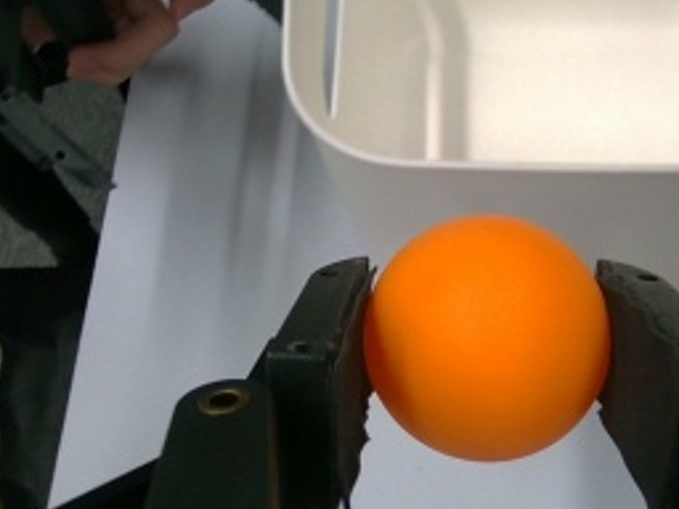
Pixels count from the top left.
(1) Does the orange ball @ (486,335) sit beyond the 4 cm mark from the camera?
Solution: yes
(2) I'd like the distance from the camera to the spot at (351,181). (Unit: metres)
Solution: 0.174 m
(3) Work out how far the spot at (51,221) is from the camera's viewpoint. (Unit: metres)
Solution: 0.543 m
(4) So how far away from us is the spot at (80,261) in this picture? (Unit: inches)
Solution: 24.0 in
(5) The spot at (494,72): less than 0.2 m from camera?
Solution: no
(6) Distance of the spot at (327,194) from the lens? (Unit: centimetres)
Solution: 32.0 cm
